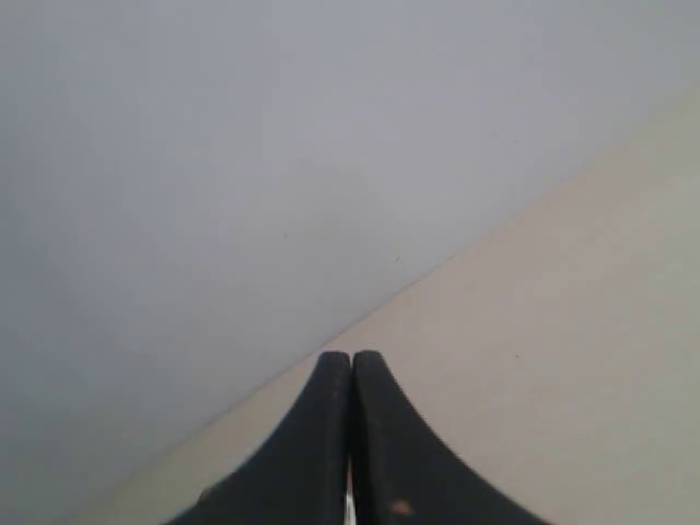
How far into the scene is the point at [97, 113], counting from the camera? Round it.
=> about 59 centimeters
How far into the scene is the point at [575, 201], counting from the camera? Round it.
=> about 60 centimeters
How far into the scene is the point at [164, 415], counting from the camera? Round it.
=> about 80 centimeters
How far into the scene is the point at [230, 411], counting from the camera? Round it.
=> about 80 centimeters
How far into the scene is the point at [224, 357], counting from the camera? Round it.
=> about 76 centimeters
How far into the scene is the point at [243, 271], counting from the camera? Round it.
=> about 69 centimeters
